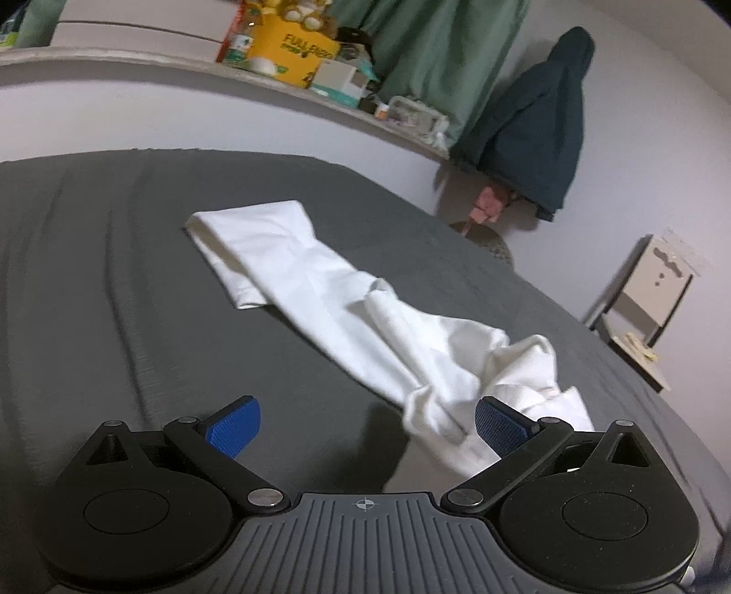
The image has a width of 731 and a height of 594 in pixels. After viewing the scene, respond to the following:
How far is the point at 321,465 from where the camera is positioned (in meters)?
0.18

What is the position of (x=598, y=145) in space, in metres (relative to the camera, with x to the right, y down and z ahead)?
(1.206, -0.877, 1.286)

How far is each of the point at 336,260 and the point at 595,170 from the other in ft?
5.61

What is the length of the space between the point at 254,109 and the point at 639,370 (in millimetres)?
1593

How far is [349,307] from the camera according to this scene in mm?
304

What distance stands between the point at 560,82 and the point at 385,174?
37.27 inches

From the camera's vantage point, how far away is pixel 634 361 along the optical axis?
1.10 meters

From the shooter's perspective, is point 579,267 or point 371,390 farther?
point 579,267

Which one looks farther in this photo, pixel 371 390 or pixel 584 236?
pixel 584 236

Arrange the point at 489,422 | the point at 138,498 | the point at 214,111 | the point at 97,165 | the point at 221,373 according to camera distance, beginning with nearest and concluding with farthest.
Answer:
the point at 138,498, the point at 489,422, the point at 221,373, the point at 97,165, the point at 214,111

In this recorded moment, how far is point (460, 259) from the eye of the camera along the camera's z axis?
0.60 metres

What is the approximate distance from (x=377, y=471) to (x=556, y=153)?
151.3cm

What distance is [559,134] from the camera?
1143mm

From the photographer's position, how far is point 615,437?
0.253 feet

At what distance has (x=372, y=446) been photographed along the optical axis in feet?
0.67

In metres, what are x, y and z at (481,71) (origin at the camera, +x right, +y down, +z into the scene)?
(0.507, -1.032, 1.116)

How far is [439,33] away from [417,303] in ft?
4.72

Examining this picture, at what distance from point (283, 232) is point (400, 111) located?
1.25 m

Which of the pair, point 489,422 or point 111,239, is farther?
point 111,239

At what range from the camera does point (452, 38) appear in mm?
1091

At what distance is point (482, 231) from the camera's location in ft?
5.59

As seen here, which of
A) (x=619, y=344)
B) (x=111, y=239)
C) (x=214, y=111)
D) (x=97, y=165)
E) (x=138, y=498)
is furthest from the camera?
(x=619, y=344)

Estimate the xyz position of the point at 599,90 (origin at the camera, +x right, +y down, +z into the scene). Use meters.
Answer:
(1.218, -1.159, 1.156)
